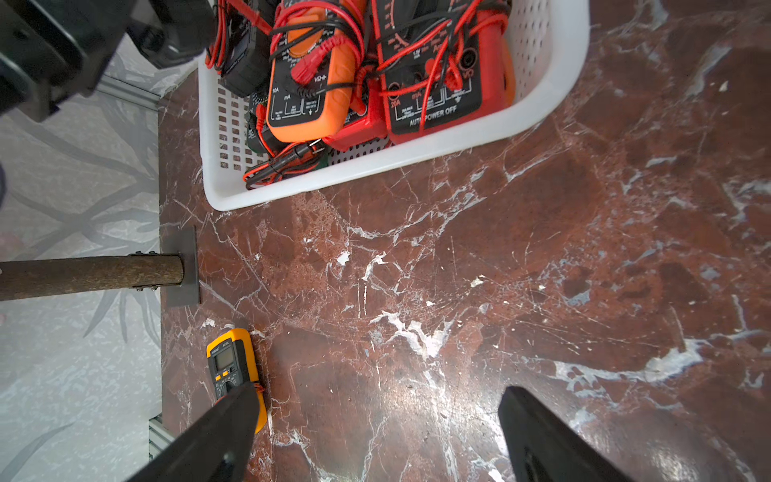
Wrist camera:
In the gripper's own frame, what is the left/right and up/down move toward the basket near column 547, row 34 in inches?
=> right by 3.4 inches; up by 4.5 inches
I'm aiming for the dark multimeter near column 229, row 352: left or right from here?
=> left
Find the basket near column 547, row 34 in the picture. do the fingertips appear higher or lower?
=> lower
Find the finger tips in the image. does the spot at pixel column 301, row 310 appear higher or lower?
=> higher
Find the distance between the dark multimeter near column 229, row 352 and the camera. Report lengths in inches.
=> 16.3 inches
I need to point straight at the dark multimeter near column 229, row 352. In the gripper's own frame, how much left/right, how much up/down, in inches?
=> left by 8.9 inches; down by 9.3 inches
